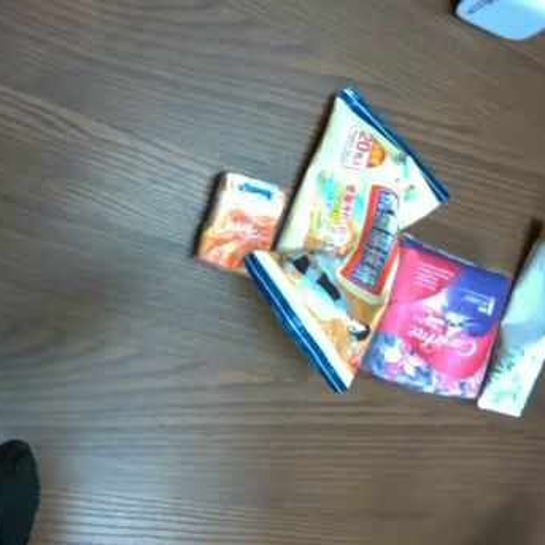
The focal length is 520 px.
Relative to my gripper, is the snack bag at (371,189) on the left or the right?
Right.
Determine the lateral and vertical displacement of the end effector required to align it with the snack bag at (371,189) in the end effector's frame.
Right by 0.061 m, down by 0.045 m.
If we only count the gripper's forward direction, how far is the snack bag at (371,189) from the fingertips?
0.353 m.
